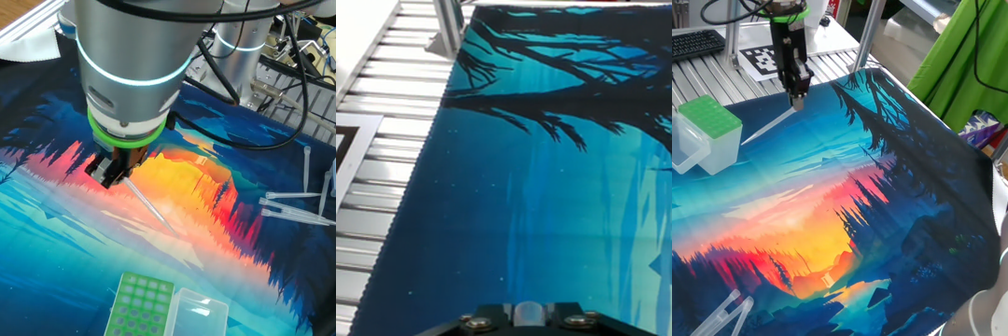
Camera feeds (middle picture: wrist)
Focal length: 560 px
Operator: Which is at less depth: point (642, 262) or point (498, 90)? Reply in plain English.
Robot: I'd say point (642, 262).
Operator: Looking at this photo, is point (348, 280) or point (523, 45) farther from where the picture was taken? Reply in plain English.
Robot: Point (523, 45), I'd say.
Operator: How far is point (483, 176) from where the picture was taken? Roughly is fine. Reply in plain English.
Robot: Its depth is about 0.70 metres.
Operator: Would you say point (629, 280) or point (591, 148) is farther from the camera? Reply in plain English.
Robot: Point (591, 148).
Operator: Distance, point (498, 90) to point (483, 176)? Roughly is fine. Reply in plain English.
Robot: 0.16 metres or so.
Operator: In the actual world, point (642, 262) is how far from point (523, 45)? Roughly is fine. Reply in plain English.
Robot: The distance is about 0.43 metres.
